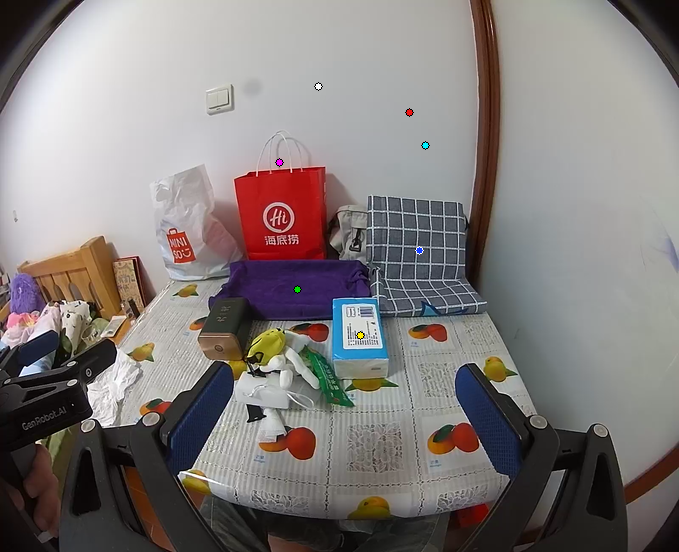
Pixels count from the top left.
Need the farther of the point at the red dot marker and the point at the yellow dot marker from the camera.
point at the red dot marker
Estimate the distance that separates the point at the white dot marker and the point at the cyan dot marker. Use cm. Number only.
36.2
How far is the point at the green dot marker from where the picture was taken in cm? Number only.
64.9
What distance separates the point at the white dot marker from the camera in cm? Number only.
57.4
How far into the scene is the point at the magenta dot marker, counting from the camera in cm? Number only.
69.2
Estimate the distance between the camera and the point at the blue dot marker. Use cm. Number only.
64.5
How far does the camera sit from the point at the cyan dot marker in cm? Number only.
67.3
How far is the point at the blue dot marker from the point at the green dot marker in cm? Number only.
32.7
